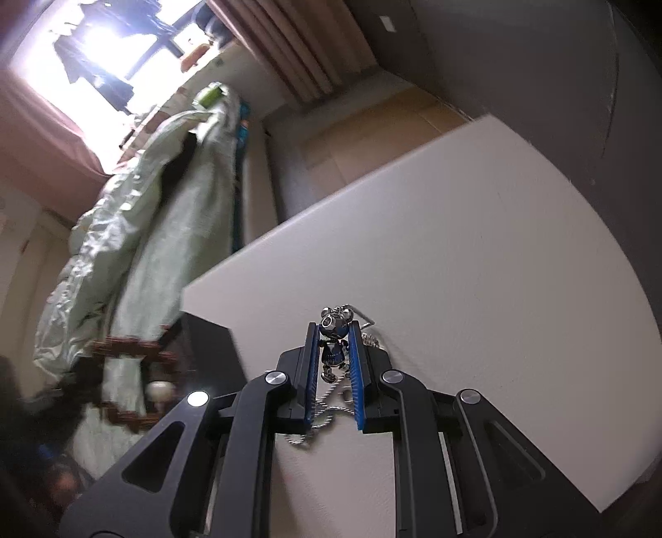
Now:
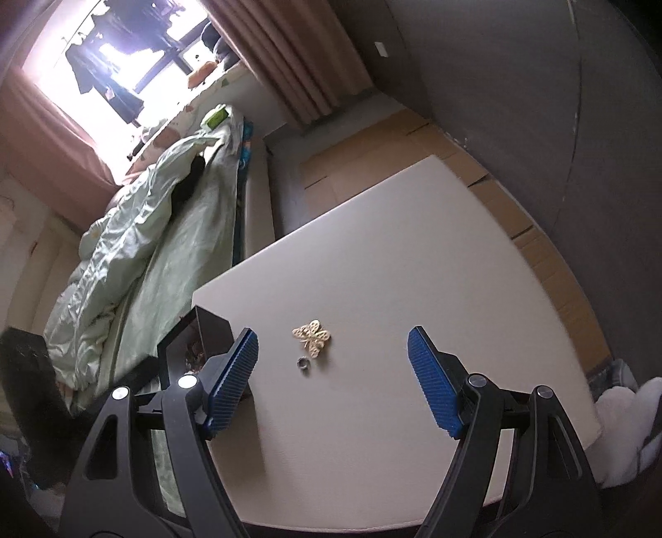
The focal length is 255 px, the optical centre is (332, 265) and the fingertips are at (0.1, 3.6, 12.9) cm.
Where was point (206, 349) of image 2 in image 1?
[197, 366]
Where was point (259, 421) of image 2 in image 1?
[282, 466]
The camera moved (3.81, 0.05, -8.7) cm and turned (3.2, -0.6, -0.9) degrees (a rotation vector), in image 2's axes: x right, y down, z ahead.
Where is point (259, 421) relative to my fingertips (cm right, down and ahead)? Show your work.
In image 1: (282, 466)
Lens distortion: too large to triangulate
Depth by eye ~ 23.4 cm
Right of the camera ~ -8.0 cm
Down from the camera ~ 17.2 cm
From the fingertips = (right, down, depth) - fingertips = (-8.0, 17.2, 23.4) - (0.1, 3.6, 12.9) = (-8.1, 13.6, 10.5) cm
If I closed now, would that point be between the fingertips? no
